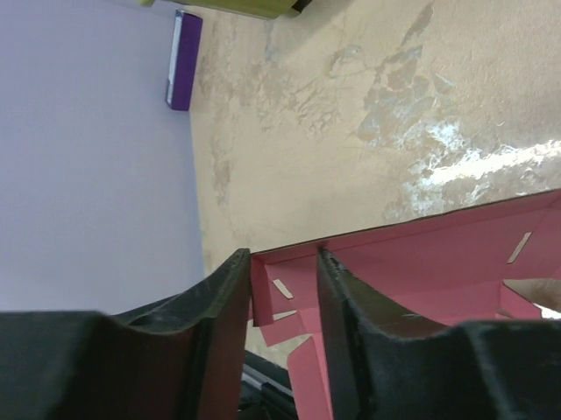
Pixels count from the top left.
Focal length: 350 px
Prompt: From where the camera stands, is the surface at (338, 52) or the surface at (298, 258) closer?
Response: The surface at (298, 258) sits closer.

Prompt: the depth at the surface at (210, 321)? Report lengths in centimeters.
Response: 7.4cm or so.

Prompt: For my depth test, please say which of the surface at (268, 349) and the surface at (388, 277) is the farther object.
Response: Farther: the surface at (268, 349)

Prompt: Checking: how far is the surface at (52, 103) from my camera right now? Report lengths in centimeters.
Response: The surface at (52, 103) sits about 63.4cm away.

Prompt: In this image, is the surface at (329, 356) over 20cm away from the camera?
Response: nope

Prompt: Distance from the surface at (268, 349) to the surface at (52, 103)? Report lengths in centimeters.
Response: Roughly 59.1cm in a straight line.

